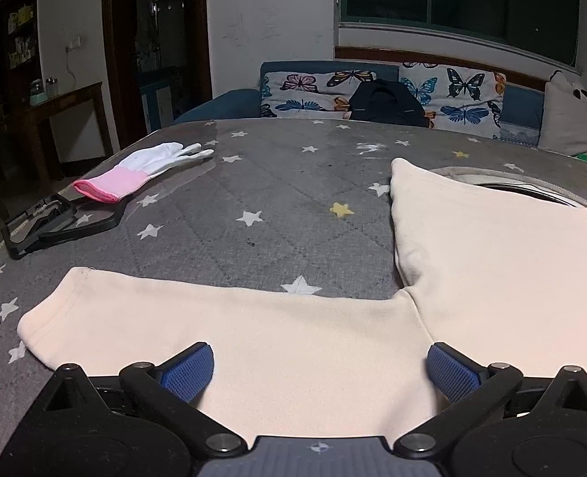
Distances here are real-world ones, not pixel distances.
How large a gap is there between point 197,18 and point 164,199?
205.7cm

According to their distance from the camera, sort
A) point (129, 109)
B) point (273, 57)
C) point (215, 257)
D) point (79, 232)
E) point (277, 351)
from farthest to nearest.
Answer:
point (129, 109)
point (273, 57)
point (79, 232)
point (215, 257)
point (277, 351)

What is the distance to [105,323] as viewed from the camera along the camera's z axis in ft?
0.56

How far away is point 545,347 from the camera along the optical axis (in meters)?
0.14

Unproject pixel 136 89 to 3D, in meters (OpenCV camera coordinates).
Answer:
(-1.295, -1.224, 2.319)

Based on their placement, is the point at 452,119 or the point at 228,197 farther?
the point at 452,119

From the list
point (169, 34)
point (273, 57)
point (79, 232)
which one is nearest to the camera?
point (79, 232)

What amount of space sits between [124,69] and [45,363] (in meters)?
2.69

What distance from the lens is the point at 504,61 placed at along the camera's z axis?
1.88 metres

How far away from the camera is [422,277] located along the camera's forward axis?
7.30 inches

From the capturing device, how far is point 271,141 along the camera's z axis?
1.498 feet

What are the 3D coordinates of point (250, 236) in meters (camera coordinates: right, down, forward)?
(-0.032, -0.002, 0.252)

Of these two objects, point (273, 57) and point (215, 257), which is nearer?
point (215, 257)

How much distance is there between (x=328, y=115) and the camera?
1.61 meters

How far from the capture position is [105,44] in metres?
1.90

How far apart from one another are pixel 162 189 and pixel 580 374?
1.228 feet

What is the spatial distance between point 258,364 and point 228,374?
0.01 meters

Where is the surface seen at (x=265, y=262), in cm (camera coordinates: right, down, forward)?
(-1.9, 1.6, 22.4)

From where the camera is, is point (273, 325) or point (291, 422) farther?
point (273, 325)

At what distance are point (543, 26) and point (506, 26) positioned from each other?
0.38 m

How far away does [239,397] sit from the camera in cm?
13.4

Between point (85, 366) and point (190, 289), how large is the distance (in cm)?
7.9

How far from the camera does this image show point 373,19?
2133 millimetres
